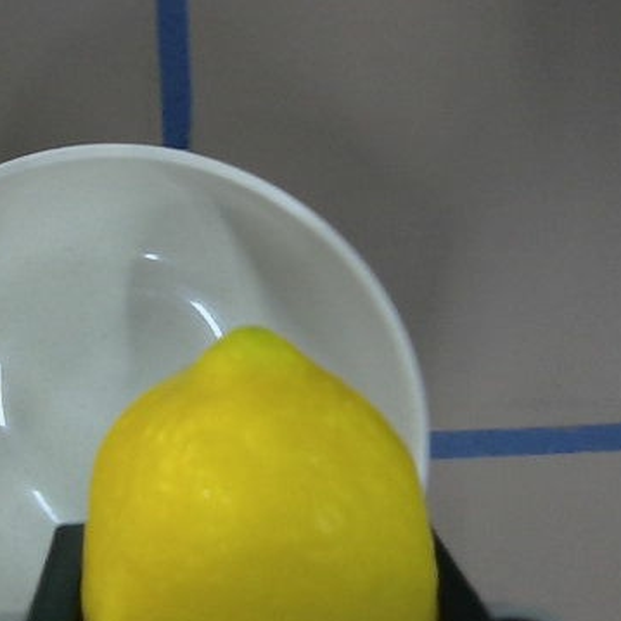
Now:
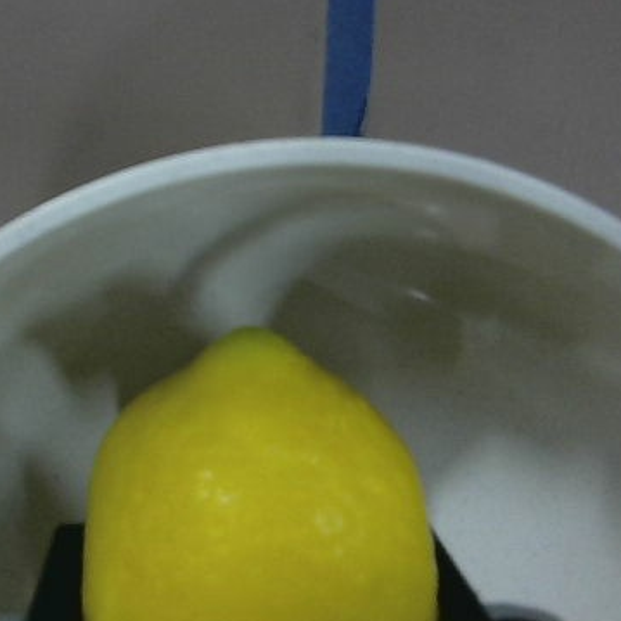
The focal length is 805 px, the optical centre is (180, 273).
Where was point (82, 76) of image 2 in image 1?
[2, 112]
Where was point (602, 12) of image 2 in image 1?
[340, 50]
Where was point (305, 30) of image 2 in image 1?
[145, 73]
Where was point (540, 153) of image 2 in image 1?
[307, 144]
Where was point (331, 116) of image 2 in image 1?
[167, 128]
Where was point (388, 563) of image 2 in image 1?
moved
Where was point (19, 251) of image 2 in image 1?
out of view
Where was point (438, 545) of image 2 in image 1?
on the gripper
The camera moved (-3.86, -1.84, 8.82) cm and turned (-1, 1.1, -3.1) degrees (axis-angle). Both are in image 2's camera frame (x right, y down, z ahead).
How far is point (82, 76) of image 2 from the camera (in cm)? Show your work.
In image 1: (2, 112)
Lens distortion: small
Without the rotation = (2, 112) rotated by (1, -1.1, 3.1) degrees = (-6, 87)
Disparity in x = -6 - 82 = -88 px
Pixels from centre = -6 - 180 = -186 px
Depth = (focal length × move right - pixels from centre × move ahead) / disparity = (805 × (-3.86) - (-186) × 8.82) / (-88) = (-3107.3 - (-1640.52)) / (-88) = -1466.78 / (-88) = 16.7 cm
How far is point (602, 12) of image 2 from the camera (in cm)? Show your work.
In image 1: (340, 50)
Lens distortion: small
Without the rotation = (340, 50) rotated by (1, -1.1, 3.1) degrees = (337, 44)
Disparity in x = 337 - 602 = -265 px
Pixels from centre = 337 - 180 = 157 px
Depth = (focal length × move right - pixels from centre × move ahead) / disparity = (805 × (-3.86) - 157 × 8.82) / (-265) = (-3107.3 - 1384.74) / (-265) = -4492.04 / (-265) = 17.0 cm
